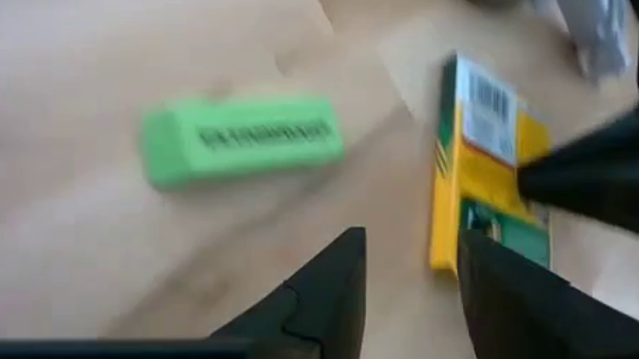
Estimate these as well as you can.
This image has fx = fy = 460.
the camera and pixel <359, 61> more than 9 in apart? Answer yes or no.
No

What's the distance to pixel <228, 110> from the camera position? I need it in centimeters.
13.2 cm or so.

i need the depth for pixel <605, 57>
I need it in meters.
Close to 0.266 m.

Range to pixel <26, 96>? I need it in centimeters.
Maybe 11.7 cm.

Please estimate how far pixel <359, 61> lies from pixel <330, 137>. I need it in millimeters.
roughly 46 mm

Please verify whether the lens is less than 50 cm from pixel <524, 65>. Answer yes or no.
Yes

